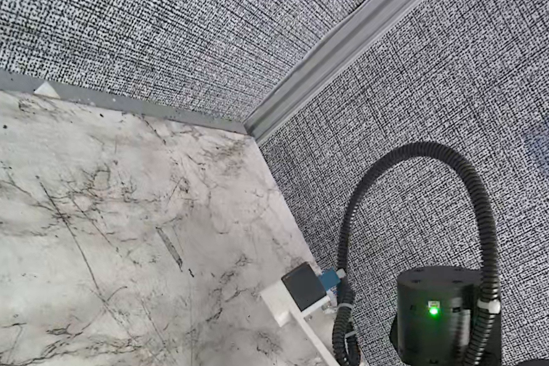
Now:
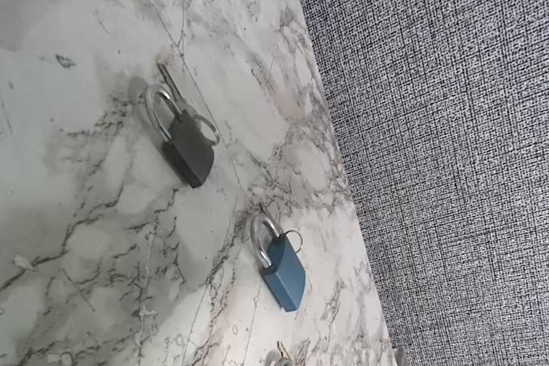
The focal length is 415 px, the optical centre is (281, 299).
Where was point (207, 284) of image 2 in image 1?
out of view
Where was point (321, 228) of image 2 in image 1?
out of view
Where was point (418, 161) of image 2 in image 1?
hidden
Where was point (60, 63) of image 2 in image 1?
out of view
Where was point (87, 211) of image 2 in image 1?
out of view
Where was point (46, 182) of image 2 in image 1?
out of view
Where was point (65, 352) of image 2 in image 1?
out of view
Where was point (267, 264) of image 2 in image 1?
out of view
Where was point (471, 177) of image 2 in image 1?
hidden
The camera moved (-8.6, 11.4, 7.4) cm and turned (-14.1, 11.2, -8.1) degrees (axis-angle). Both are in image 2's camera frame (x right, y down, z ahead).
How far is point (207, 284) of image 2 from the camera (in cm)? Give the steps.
Match in image 1: out of view, so can't triangulate
Depth by eye: about 24.4 cm
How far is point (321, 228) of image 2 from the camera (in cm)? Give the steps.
Match in image 1: out of view, so can't triangulate
Depth by eye: about 45.1 cm
